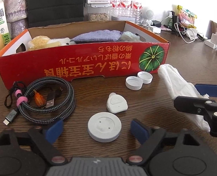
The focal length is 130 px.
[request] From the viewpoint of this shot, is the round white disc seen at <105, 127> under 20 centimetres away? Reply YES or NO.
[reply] YES
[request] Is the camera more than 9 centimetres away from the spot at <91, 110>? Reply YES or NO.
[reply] YES
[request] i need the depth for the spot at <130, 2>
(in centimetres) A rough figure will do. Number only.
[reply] 59
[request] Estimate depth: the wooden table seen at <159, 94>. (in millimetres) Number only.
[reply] 220
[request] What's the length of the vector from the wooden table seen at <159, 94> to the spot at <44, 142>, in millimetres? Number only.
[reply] 199
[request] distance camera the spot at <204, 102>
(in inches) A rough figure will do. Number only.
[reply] 5
